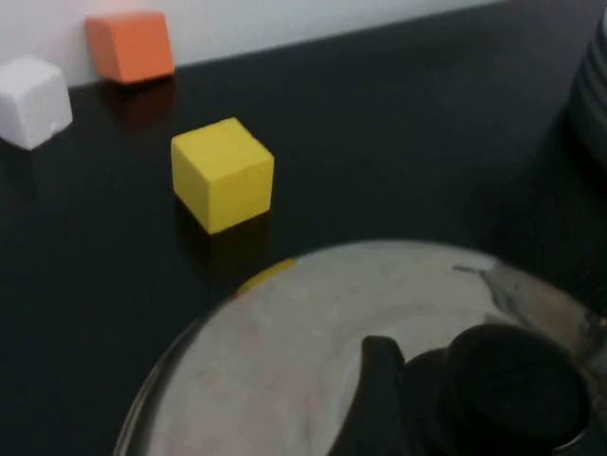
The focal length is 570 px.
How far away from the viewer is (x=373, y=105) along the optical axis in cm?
39.6

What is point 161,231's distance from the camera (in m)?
0.292

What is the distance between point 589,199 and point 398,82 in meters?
0.158

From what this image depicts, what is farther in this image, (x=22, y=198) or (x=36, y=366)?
(x=22, y=198)

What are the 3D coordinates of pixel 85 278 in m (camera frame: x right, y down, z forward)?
(-0.099, 0.020, 0.266)

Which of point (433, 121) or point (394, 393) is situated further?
point (433, 121)

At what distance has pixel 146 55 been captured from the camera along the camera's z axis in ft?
1.198

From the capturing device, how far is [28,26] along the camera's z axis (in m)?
0.324

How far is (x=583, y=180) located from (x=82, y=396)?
0.303 m

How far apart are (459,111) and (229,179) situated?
20.1 centimetres

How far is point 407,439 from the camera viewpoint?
0.242ft

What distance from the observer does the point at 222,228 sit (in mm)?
294

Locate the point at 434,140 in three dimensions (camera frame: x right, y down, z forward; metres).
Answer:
(0.087, -0.062, 0.371)

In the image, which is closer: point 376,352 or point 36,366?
point 376,352

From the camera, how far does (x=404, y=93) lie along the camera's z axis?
0.413 m

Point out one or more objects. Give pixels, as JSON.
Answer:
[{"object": "knob", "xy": [517, 385]}, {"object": "lid", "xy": [313, 324]}]

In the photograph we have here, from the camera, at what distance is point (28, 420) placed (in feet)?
0.710

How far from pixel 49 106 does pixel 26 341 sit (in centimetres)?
15.1
